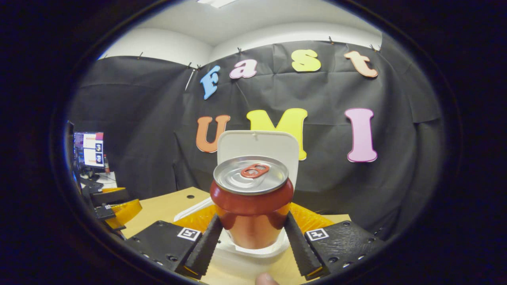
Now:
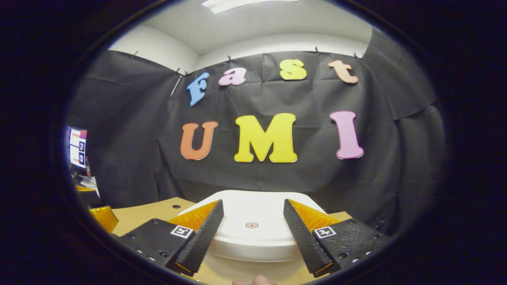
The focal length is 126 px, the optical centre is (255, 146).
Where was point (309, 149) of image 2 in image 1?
[320, 148]
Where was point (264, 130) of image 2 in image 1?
[275, 126]
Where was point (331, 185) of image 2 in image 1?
[338, 187]
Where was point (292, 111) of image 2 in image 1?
[304, 106]
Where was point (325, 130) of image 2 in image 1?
[338, 128]
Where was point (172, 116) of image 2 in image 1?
[188, 109]
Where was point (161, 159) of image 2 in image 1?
[179, 151]
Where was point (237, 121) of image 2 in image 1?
[248, 115]
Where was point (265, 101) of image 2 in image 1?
[276, 95]
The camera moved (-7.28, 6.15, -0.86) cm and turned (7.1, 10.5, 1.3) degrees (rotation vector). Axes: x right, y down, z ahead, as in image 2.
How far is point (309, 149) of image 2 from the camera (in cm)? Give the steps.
In image 1: (320, 148)
Lens distortion: too large to triangulate
Depth by eye ≈ 62.4 cm
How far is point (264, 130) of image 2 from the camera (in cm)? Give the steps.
In image 1: (275, 126)
Lens distortion: small
Corrected for the turn = (275, 126) rotated by (-7.1, -10.5, -1.3) degrees = (251, 142)
Parallax in x = 251 - 264 = -13 px
Pixels from centre = 251 - 255 = -4 px
Depth = (focal length * move right - pixels from centre * move ahead) / parallax = (126 * (-7.28) - (-4) * (-0.86)) / (-13) = (-917.28 - 3.44) / (-13) = -920.72 / (-13) = 70.8 cm
